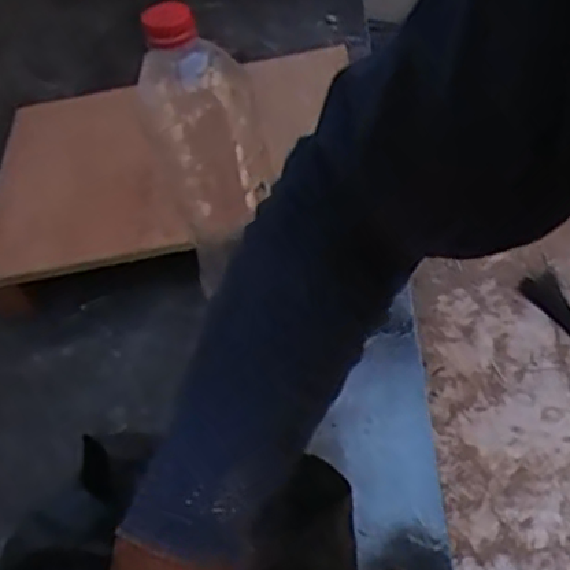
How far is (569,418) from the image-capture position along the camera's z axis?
1508 mm

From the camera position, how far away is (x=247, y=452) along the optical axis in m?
0.365

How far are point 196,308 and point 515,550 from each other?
34.41 inches

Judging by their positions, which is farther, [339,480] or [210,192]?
[210,192]

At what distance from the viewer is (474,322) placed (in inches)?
67.99

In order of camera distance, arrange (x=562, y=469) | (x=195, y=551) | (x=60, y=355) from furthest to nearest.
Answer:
(x=562, y=469), (x=60, y=355), (x=195, y=551)

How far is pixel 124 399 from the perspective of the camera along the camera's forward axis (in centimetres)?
72.7

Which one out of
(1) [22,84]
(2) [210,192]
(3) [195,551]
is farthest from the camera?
(1) [22,84]

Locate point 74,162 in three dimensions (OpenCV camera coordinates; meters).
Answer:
(-0.215, -0.125, 0.851)

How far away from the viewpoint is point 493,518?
1398mm

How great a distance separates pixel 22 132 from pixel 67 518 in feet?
1.813

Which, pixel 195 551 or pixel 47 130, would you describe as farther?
pixel 47 130

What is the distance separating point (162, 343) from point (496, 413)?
98.6 centimetres

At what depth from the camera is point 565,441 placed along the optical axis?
1.475m

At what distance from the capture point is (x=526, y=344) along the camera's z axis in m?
1.646

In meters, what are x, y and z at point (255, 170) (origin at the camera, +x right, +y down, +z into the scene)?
(-0.020, -0.080, 0.565)

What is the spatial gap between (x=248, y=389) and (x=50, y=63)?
2.881 ft

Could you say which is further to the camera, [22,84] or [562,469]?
[562,469]

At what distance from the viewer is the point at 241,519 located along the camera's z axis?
13.96 inches

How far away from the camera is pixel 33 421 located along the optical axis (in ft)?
2.446

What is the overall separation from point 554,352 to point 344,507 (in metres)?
1.242

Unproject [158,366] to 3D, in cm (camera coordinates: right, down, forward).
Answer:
(-11.5, 7.6, 74.0)

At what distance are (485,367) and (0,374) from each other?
3.563 ft
